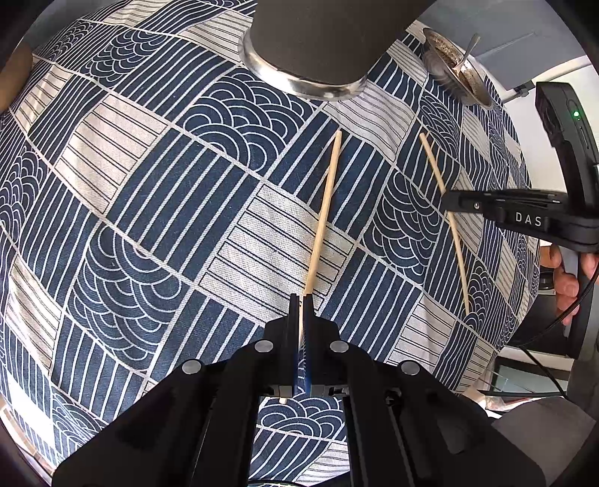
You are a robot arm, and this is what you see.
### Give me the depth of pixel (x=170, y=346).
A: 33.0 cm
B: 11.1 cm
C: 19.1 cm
B: 11.1 cm

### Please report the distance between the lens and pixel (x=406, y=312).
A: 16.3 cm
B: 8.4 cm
A: 16.3 cm

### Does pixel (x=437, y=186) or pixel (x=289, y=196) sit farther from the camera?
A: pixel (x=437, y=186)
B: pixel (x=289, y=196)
A: pixel (x=437, y=186)

